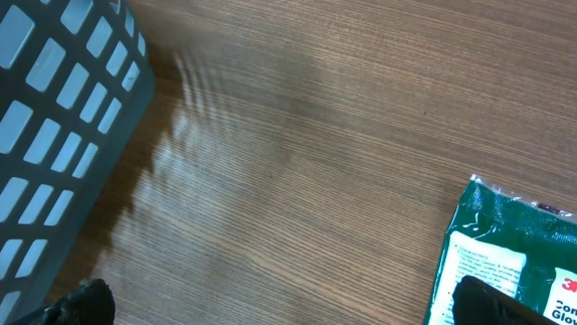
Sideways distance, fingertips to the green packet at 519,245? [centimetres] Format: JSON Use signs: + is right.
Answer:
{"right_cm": 17.0}
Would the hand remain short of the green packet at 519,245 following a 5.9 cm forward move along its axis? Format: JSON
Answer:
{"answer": true}
